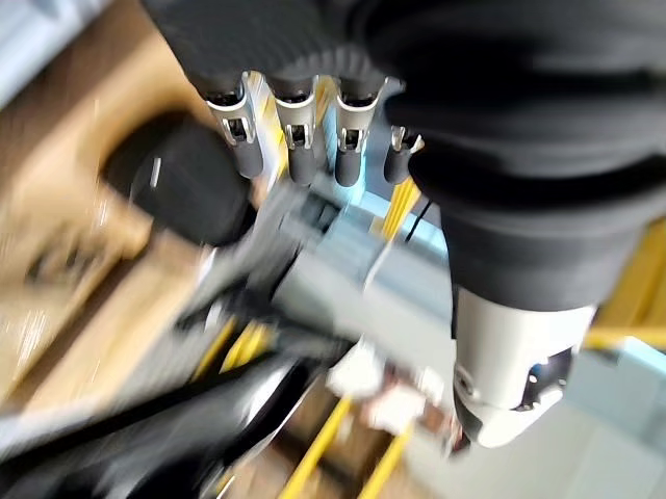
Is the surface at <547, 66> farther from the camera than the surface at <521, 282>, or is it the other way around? surface at <521, 282>
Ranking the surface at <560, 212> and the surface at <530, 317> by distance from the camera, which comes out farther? surface at <530, 317>
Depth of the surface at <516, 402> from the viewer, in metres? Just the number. 0.185
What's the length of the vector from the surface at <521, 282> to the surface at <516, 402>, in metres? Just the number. 0.114
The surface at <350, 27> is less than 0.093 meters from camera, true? yes
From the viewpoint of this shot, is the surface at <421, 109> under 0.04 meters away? no
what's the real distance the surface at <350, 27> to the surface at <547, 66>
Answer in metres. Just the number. 0.041
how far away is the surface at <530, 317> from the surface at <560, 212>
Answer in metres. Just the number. 0.057
